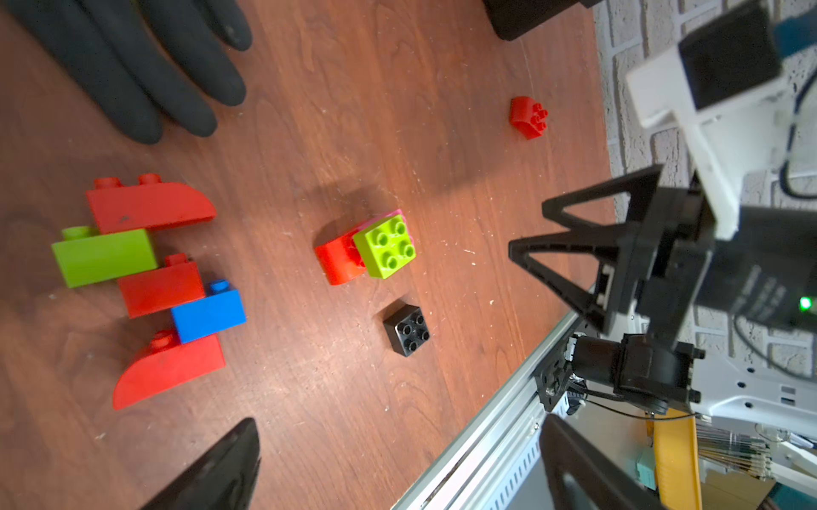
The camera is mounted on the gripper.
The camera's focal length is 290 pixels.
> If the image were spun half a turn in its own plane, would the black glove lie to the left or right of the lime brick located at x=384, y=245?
right
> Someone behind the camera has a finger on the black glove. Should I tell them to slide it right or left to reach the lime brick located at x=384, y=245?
right
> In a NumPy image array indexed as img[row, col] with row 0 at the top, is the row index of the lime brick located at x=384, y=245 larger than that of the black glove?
yes
